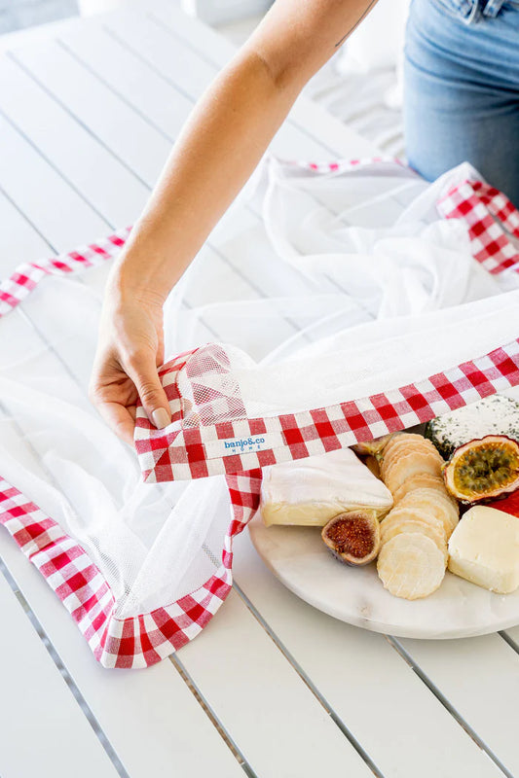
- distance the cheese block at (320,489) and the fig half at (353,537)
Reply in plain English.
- It comes to 47 millimetres.
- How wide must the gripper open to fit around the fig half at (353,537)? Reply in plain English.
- Approximately 44 millimetres.
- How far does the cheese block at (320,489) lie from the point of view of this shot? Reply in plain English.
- Its depth is about 1027 millimetres.
